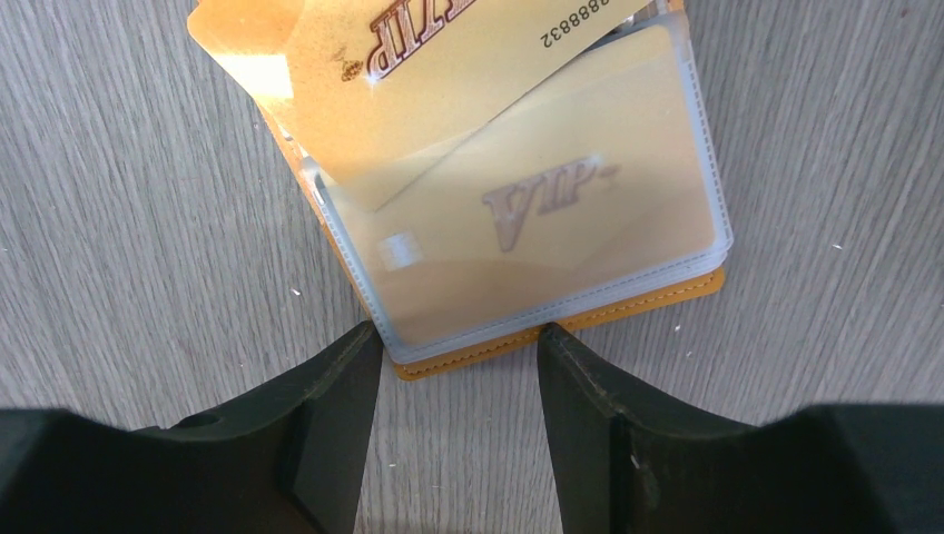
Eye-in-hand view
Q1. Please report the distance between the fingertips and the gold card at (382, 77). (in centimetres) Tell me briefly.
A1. Around 7.7 cm to the gold card at (382, 77).

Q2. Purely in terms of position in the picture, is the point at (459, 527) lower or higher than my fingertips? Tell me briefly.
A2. In the picture, the point at (459, 527) appears lower than the fingertips.

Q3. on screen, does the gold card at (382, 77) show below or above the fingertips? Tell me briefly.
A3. In the picture, the gold card at (382, 77) is above the fingertips.

